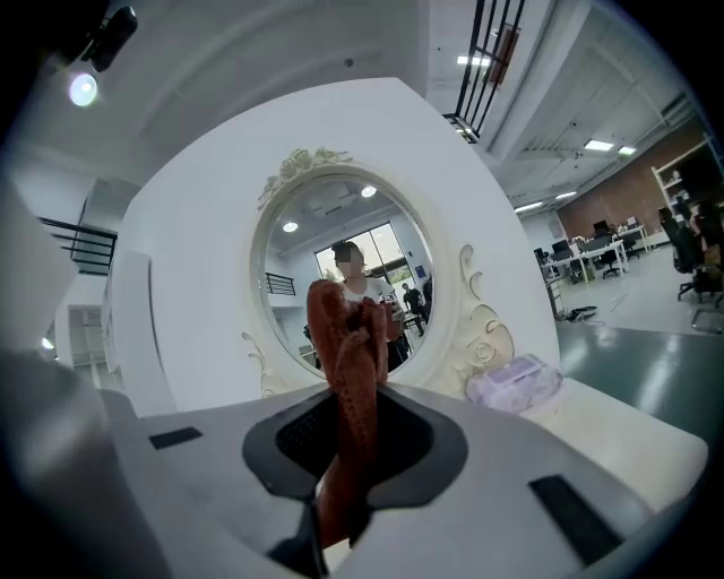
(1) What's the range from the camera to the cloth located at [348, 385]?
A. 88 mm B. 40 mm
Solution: A
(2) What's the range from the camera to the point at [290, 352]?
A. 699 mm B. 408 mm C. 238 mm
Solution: B
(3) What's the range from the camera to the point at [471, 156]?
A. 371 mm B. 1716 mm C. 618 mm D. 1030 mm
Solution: A
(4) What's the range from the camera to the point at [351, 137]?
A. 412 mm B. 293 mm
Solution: A
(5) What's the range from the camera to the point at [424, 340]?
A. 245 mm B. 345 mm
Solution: B
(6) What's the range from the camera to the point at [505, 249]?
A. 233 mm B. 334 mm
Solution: B
